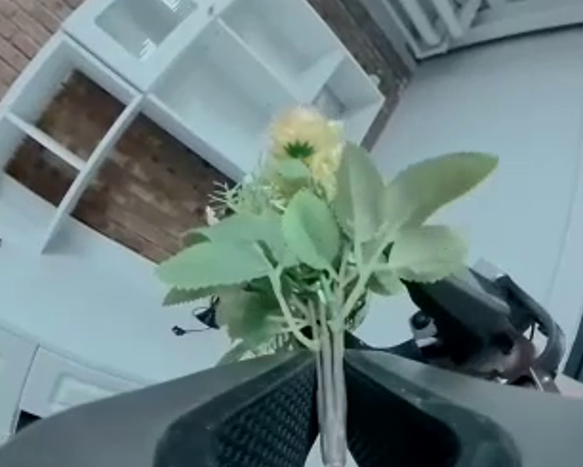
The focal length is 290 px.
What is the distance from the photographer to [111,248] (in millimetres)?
915

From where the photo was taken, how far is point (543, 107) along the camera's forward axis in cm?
88.1

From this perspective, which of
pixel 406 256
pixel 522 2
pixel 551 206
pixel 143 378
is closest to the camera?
pixel 406 256

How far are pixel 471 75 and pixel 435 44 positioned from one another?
0.273 metres

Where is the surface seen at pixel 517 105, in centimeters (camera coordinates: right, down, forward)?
(99.5, -56.2, 98.1)

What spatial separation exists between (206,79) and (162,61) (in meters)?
0.324

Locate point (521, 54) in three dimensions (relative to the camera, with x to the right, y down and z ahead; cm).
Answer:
(119.4, -94.0, 107.3)

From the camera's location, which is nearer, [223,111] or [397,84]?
[223,111]

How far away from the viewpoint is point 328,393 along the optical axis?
0.105 m

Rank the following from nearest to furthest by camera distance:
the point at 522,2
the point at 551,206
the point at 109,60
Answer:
1. the point at 109,60
2. the point at 551,206
3. the point at 522,2

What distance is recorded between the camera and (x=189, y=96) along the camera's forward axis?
957 mm

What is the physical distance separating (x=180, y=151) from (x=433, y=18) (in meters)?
1.531

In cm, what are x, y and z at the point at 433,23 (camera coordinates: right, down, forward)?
(77.1, -116.9, 125.0)

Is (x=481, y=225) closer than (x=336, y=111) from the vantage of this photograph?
Yes

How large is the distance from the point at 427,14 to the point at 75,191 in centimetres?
178.3

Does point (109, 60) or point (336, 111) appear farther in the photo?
point (336, 111)

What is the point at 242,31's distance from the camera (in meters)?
0.991

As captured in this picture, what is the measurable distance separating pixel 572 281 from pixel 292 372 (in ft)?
3.091

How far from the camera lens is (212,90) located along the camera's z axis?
99.5 centimetres

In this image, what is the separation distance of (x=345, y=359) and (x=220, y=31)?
98.0 cm

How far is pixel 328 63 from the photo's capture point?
3.215 ft

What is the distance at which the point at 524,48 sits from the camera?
1066mm

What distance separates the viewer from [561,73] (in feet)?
2.832
